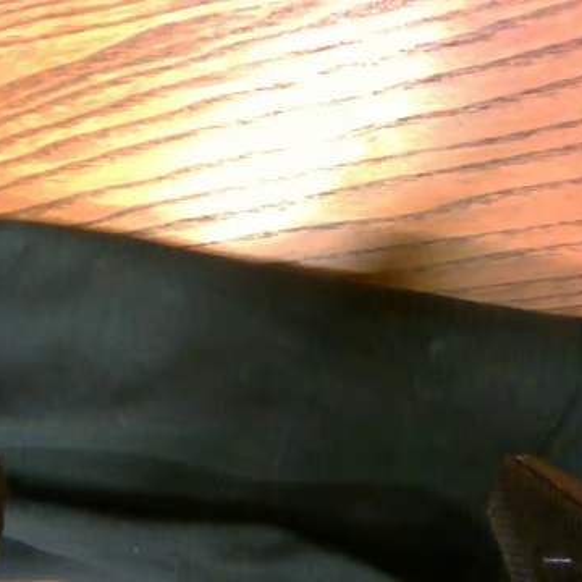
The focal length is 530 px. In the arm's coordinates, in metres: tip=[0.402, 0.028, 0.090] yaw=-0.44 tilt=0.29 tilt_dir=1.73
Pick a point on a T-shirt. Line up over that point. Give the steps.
T-shirt: at (219, 356)
Spot straight below the gripper: (291, 343)
Gap right in the image ≈ -0.025 m
Gap up in the image ≈ -0.006 m
Image right, in the arm's axes = (cos(yaw), sin(yaw)) = (cos(-0.44), sin(-0.44)) = (0.905, -0.426)
Image up, in the arm's axes = (-sin(yaw), cos(yaw)) = (0.426, 0.905)
Move = gap right * image right + gap up * image up = -0.025 * (0.905, -0.426) + (-0.006) * (0.426, 0.905) = (-0.025, 0.005) m
New position = tip + move = (0.402, 0.028) + (-0.025, 0.005) = (0.377, 0.033) m
Length of the move = sqrt((-0.025)^2 + 0.005^2) = 0.025 m
Lined up before the move (within 0.02 m)? 0.025 >= 0.02, so no
